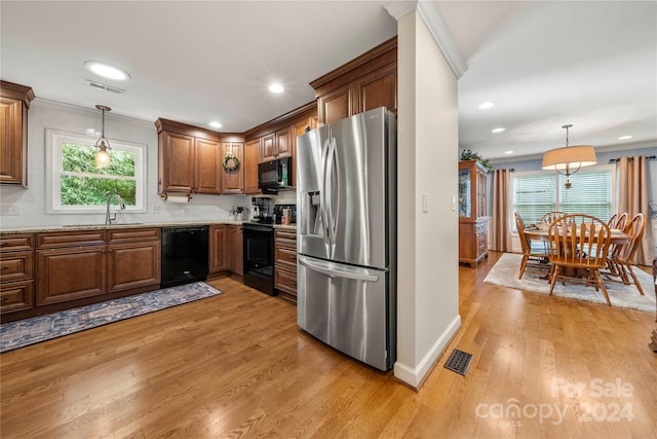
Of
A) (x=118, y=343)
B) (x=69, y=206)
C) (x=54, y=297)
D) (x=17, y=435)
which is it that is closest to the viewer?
(x=17, y=435)

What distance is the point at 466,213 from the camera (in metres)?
4.77

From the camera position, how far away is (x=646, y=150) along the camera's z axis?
16.0ft

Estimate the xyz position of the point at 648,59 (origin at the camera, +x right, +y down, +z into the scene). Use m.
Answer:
(2.73, -1.37, 2.17)

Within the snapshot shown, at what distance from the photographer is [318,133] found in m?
2.03

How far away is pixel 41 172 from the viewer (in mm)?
3061

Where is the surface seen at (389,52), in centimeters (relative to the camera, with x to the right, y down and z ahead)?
(46, -124, 189)

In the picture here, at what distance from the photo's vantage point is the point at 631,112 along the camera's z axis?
336 centimetres

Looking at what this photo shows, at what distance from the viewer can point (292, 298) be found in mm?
3004

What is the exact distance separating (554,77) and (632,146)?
4.46 meters

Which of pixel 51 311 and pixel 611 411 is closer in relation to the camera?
pixel 611 411

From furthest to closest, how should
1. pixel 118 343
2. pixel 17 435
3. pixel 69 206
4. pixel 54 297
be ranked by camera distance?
pixel 69 206 → pixel 54 297 → pixel 118 343 → pixel 17 435

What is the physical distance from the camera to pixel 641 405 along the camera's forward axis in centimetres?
142

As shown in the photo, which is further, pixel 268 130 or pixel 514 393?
pixel 268 130

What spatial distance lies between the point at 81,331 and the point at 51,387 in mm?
869

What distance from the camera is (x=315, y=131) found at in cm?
205

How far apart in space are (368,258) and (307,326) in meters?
0.94

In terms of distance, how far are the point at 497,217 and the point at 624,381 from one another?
5.47m

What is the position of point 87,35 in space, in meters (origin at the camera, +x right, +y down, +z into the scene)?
(-1.79, -1.37, 1.89)

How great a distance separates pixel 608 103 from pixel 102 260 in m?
6.36

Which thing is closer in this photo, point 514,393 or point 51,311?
point 514,393

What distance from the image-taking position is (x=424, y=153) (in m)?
1.65

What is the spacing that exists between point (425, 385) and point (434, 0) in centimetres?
239
